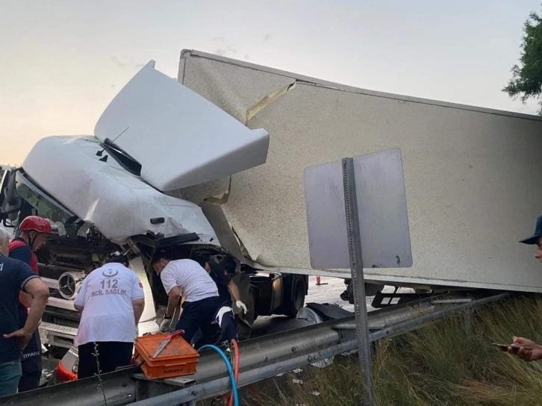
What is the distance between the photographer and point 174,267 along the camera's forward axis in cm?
429

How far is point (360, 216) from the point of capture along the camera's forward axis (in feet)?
9.94

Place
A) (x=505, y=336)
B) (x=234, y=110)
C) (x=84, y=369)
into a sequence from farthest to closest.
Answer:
(x=234, y=110)
(x=505, y=336)
(x=84, y=369)

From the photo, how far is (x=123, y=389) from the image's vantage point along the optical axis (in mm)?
2391

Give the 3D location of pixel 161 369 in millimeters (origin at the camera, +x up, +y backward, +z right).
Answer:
(-800, -2367, -527)

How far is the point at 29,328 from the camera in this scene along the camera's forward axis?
299 centimetres

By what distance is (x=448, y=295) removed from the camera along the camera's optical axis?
529 centimetres

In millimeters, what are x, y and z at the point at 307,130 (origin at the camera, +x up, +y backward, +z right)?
(818, -5520, 407)

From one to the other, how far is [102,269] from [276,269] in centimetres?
191

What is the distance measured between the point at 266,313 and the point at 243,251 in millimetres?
2728

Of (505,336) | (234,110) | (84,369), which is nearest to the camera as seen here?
(84,369)

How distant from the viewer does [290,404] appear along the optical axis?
10.3 feet

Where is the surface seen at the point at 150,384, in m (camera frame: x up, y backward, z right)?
(-0.90, -2.42, -0.59)

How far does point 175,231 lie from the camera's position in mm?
4398

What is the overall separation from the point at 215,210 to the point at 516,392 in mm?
3143

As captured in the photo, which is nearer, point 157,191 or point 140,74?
point 157,191

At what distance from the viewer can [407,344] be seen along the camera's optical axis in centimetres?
427

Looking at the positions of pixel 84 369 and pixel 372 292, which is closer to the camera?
pixel 84 369

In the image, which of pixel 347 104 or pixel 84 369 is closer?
pixel 84 369

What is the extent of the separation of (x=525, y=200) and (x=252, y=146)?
356 centimetres

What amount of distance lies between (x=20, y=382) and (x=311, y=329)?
219 cm

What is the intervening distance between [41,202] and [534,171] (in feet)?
18.8

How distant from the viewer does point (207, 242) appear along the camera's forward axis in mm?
4562
